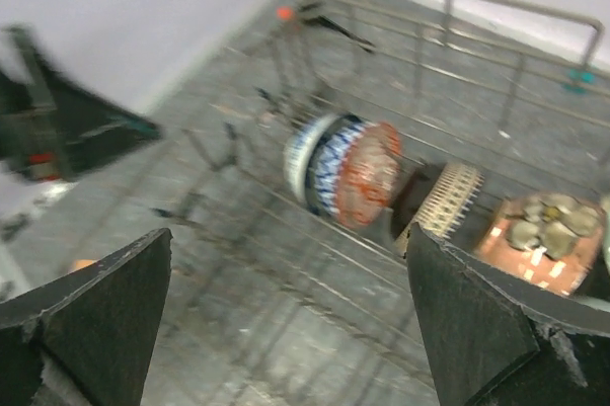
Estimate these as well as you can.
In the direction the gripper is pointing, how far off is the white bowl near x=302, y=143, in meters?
Around 0.242 m.
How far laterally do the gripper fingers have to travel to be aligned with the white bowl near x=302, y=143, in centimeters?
Right 1.2 cm.
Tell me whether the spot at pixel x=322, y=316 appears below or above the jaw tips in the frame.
Below.
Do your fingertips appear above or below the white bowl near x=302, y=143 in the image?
Below.
